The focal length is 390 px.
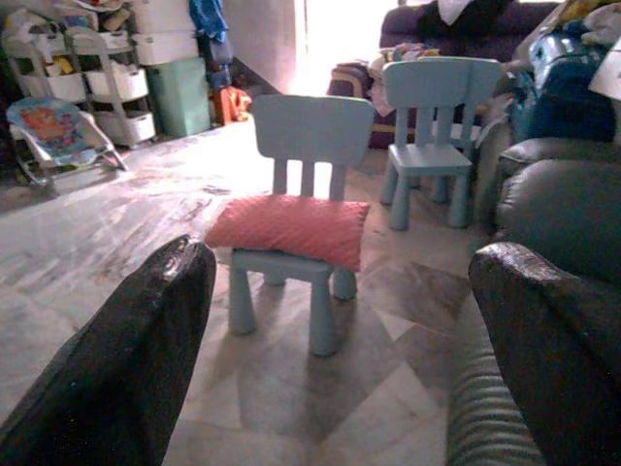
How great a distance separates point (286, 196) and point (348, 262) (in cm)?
32.2

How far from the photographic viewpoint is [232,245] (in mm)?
1101

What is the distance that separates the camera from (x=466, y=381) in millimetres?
593

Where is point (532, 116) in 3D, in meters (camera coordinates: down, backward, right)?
(-0.310, -1.084, 0.602)

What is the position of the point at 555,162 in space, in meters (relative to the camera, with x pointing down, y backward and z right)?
(-0.142, -0.842, 0.517)

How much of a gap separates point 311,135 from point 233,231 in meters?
0.377

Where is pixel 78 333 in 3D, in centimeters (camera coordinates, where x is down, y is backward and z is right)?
(1.7, -6.5, -3.8)

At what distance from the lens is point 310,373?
3.700 feet

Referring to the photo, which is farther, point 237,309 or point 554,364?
point 237,309

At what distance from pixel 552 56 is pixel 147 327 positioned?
1.320 metres

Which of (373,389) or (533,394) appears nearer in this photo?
(533,394)

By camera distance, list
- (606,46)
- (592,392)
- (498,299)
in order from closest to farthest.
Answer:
(592,392), (498,299), (606,46)

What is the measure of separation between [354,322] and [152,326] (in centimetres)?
127.9

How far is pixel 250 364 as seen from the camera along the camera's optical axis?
1159 mm

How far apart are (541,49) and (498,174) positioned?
1.734 ft

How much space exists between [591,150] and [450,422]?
702 millimetres

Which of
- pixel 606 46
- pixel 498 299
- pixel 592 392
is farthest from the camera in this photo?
pixel 606 46

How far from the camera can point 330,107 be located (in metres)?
1.157

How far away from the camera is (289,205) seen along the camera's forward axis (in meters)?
1.165

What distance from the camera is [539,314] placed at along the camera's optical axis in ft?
0.245

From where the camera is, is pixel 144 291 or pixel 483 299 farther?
pixel 483 299

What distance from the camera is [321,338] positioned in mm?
1153

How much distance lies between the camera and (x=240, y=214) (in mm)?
1148
